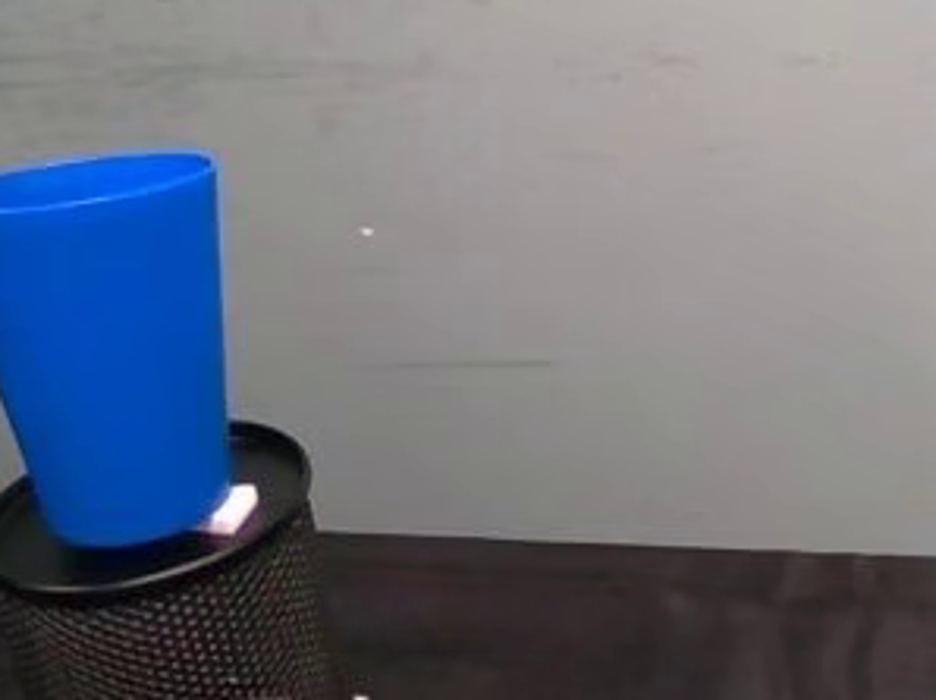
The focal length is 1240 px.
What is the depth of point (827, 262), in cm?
70.7
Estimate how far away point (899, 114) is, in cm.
66.9
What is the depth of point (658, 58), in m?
0.69
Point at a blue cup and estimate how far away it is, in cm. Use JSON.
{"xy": [83, 262], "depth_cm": 24.9}
